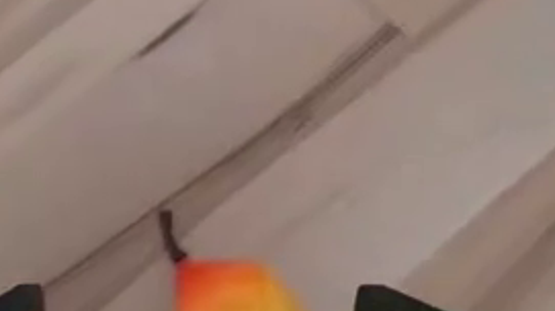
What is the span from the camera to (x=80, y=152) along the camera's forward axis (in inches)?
6.81

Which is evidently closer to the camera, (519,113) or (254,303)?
(254,303)

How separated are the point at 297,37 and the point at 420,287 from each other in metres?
0.07

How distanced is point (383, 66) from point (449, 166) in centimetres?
3.2

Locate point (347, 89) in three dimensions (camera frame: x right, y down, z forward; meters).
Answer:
(0.018, -0.018, 0.188)

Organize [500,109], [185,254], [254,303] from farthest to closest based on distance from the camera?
1. [500,109]
2. [185,254]
3. [254,303]

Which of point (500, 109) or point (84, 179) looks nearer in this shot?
point (84, 179)

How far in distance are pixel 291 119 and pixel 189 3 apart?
0.04 metres

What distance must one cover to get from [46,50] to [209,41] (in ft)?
0.15

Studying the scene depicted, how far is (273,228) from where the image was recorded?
0.576 feet

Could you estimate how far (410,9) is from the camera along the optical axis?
0.20 m

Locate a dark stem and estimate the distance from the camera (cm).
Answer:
(166,234), 17.1 cm

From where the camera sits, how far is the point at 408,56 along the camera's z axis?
0.634 feet

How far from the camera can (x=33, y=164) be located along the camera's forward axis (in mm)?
170

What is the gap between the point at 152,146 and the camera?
0.579 ft

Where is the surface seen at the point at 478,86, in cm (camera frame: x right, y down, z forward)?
(5.2, -1.8, 19.4)

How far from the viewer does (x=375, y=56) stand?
19.2 centimetres

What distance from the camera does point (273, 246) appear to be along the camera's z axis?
17.4 centimetres
